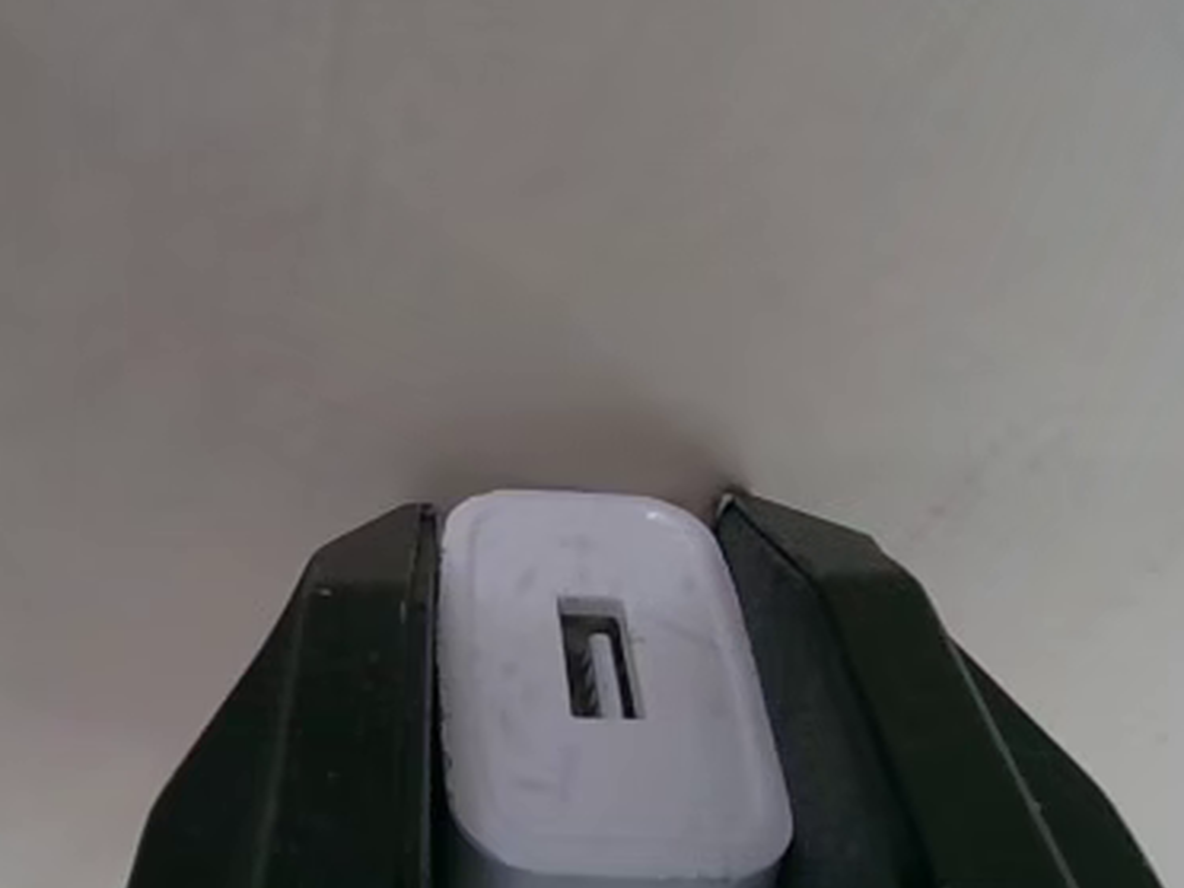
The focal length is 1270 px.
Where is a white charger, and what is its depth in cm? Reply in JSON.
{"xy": [606, 740], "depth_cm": 7.9}
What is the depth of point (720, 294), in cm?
9.4
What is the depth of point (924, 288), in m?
0.09
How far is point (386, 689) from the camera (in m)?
0.07
